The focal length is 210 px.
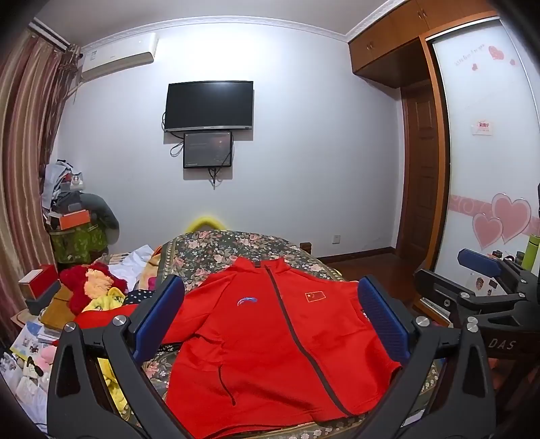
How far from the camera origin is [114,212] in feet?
5.035

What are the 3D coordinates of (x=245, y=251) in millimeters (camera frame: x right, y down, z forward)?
(-118, 159, 966)

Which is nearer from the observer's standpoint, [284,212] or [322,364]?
[322,364]

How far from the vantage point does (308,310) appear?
1.809 ft

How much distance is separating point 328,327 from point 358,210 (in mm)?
1827

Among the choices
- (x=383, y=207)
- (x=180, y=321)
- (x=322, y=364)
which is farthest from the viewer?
(x=383, y=207)

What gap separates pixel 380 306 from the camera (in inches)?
3.40

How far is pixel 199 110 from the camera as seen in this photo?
1.469 m

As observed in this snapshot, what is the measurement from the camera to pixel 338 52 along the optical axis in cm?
164.2

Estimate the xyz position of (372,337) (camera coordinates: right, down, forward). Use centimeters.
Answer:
(22.9, 26.9, 36.8)

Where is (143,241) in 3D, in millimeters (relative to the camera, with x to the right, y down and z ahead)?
(-1186, 229, 1663)

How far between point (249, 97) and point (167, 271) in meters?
1.473

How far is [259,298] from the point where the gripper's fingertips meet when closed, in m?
0.507

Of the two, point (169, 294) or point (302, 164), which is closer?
point (169, 294)

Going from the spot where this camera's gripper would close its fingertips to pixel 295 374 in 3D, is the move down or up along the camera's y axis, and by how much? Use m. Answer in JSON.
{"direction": "down", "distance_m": 0.249}

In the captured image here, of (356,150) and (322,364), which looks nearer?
(322,364)

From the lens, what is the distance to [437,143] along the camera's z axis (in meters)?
1.480

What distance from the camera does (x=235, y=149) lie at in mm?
1681

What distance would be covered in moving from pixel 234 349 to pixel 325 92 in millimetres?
2114

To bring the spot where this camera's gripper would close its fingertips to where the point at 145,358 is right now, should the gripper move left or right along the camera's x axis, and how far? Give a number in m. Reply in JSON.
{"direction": "left", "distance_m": 0.056}

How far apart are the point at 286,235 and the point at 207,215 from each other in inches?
29.60

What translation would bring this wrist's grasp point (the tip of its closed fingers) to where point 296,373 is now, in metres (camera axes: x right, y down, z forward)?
(0.047, 0.250, 0.166)

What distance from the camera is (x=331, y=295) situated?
1.985ft

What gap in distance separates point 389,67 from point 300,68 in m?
0.918

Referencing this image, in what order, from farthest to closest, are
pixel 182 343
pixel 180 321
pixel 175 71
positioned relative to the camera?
pixel 175 71
pixel 180 321
pixel 182 343

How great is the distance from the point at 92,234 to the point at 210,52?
6.312ft

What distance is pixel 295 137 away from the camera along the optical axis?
176.8 cm
